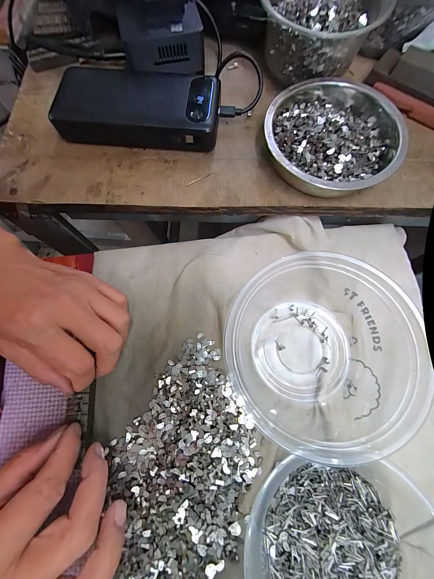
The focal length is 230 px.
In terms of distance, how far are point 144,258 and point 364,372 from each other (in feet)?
0.782

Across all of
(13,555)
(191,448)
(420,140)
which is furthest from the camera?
(420,140)

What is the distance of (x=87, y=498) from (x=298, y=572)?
14.6 centimetres

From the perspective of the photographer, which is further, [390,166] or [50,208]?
[50,208]

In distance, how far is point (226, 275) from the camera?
0.224 metres

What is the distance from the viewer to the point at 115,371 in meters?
0.204

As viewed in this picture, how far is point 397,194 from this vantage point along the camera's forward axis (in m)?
0.220

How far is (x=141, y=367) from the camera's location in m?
0.204

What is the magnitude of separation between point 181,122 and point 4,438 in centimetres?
31.0

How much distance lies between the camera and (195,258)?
0.769 feet

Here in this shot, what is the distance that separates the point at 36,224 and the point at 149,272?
14.0 centimetres

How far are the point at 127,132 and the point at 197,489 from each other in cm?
30.6

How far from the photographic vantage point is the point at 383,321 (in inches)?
8.81

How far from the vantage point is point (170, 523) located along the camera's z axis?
165 millimetres

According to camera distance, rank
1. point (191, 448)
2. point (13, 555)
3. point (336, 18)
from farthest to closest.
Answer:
point (336, 18) > point (191, 448) > point (13, 555)

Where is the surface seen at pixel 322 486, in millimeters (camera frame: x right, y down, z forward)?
(78, 145, 171)

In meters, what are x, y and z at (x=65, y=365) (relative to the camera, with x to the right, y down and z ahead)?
(-0.099, 0.049, 0.151)

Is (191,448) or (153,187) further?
(153,187)

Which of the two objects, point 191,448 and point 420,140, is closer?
point 191,448

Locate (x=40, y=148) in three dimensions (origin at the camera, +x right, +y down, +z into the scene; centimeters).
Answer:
(-18.0, -14.4, 23.6)

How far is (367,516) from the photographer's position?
16.3 centimetres

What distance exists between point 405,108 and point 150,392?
0.371 metres

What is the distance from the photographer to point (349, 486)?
0.170m
